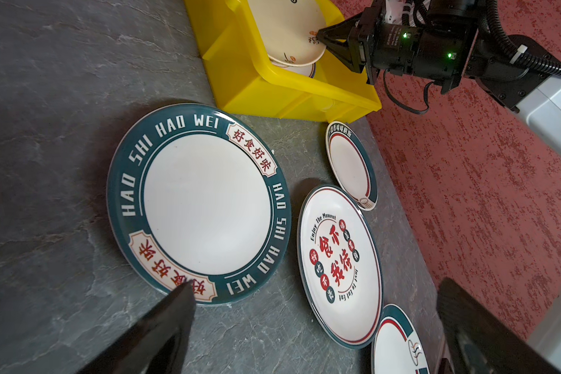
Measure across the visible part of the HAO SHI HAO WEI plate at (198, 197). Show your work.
True size ≈ 17.8 cm
Opposite edges: (108, 174), (289, 232)
Size in pixels = √((289 - 108)² + (232 - 174)²) = 190 px
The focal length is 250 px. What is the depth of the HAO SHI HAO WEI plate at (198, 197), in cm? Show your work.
Depth = focal length · true size / size in pixels = 250 · 17.8 / 190 = 23.4 cm
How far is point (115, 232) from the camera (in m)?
0.166
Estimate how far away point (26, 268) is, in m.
0.144
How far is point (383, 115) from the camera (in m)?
0.806
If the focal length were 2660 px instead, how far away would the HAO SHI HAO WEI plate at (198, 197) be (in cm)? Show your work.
Depth = focal length · true size / size in pixels = 2660 · 17.8 / 190 = 249.2 cm
